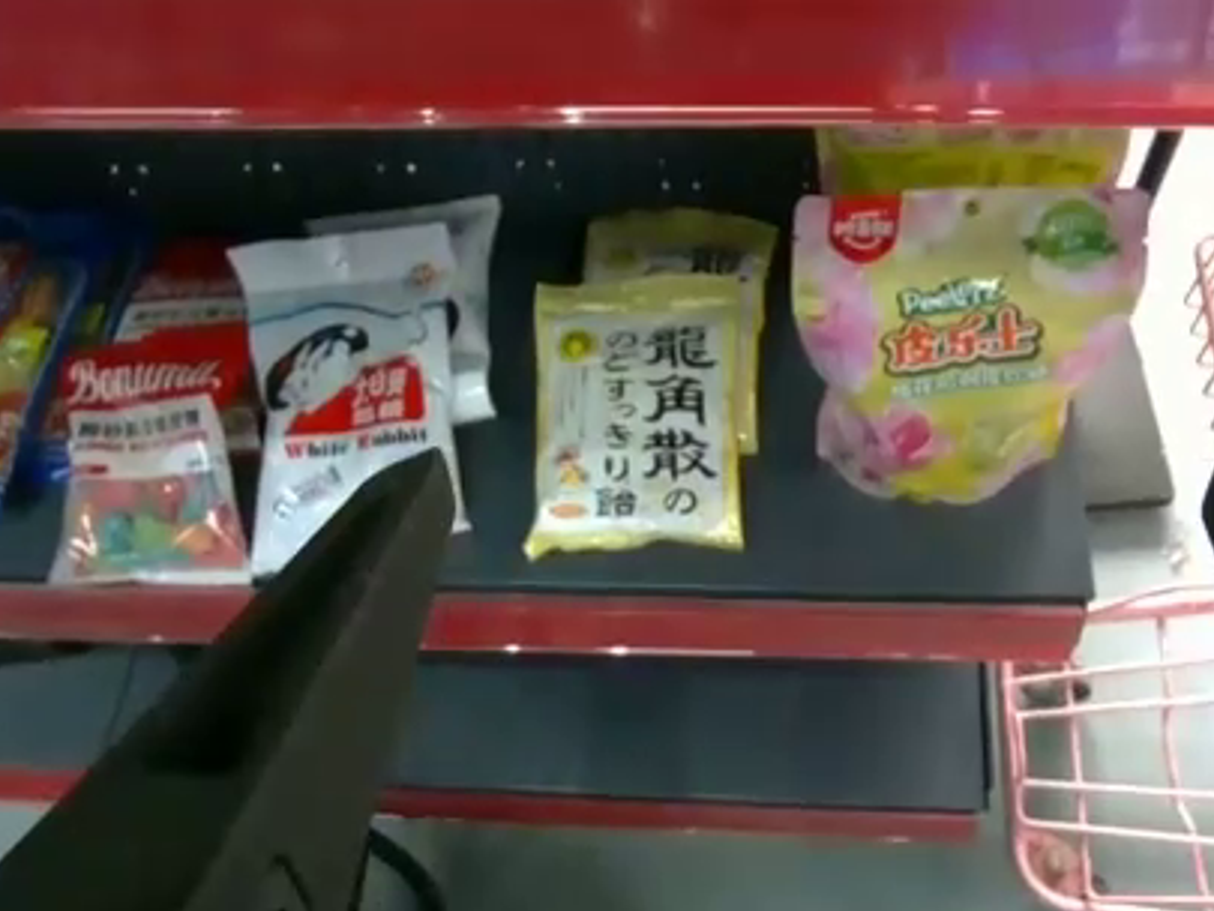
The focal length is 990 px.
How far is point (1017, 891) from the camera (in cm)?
96.7
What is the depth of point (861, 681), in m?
0.973
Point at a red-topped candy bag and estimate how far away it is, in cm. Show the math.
Position in the image: (148, 531)
Edges: (149, 337), (149, 582)
Size in pixels = 582 - 337 = 245 px
Actual size: about 16.0 cm
Distance from the camera = focal length * actual size / size in pixels = 990 * 16.0 / 245 = 64.7 cm
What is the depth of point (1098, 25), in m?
0.214
